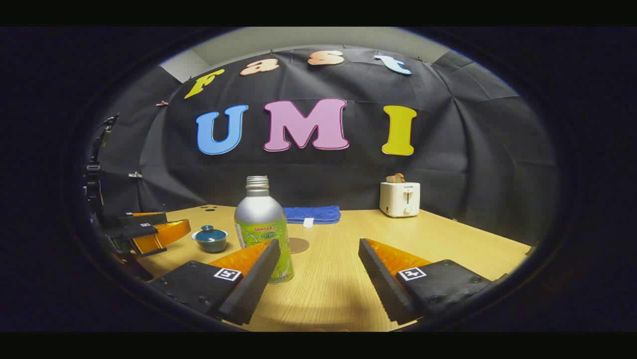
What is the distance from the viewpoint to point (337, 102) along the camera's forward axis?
0.611 m

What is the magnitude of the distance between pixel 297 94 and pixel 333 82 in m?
0.184

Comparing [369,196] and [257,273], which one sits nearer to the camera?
[257,273]

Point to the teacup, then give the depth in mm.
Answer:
(210, 239), 252 mm

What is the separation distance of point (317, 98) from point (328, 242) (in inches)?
25.14

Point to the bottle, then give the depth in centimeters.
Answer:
(263, 225), 16.1 centimeters

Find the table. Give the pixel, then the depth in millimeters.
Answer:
(448, 239), 283 millimeters

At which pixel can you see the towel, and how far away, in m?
[312,214], 0.605 m

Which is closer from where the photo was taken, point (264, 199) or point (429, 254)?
point (264, 199)

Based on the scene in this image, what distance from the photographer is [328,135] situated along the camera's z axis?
0.645 m

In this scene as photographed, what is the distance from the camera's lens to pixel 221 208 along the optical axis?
69.0 cm

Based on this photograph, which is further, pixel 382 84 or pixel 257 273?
pixel 382 84

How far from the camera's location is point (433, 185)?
0.627 meters

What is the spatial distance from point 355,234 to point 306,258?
17.6 cm

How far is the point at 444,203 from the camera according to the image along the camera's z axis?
63.1 centimetres

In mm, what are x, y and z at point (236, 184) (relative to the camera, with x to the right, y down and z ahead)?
(-412, 3, 704)

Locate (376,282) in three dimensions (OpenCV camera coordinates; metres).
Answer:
(0.039, 0.077, 0.084)

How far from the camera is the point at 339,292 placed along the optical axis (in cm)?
17.5

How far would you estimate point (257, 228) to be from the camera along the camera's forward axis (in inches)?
6.23

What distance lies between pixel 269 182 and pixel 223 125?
0.395 metres

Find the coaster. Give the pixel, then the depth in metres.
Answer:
[299,244], 0.356 metres

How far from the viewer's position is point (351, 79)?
58.5 cm

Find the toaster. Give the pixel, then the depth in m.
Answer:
(400,198), 0.507 m
